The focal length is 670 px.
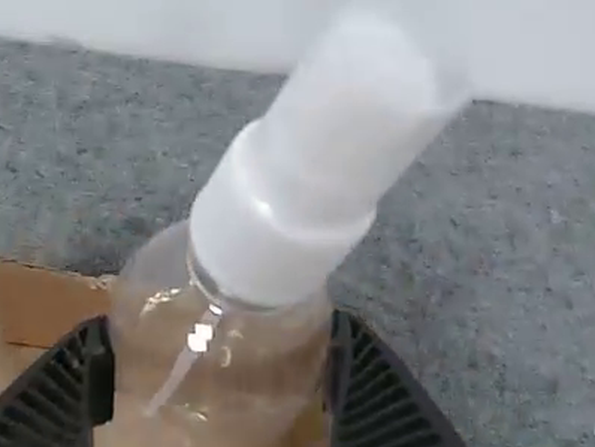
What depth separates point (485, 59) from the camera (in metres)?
0.367

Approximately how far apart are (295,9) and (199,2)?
4.8 cm

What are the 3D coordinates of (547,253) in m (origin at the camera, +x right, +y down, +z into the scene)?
(0.108, 0.013, 0.304)

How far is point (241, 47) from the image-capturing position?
1.150 feet

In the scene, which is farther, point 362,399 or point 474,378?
point 474,378

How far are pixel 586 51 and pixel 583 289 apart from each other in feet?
0.460

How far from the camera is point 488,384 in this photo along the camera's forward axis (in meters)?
0.267

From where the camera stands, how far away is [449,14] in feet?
1.133

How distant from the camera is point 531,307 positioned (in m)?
0.288

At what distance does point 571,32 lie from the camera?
1.172ft

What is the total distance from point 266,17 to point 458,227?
141 millimetres

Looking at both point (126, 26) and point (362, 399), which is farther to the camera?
point (126, 26)

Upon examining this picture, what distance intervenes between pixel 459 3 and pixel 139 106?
0.546ft

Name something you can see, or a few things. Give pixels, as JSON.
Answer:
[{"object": "clear bottle", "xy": [217, 428]}]

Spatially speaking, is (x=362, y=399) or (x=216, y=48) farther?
(x=216, y=48)

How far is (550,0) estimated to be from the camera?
0.342 meters

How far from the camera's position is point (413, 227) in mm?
297

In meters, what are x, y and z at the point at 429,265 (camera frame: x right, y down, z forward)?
(0.056, 0.018, 0.291)
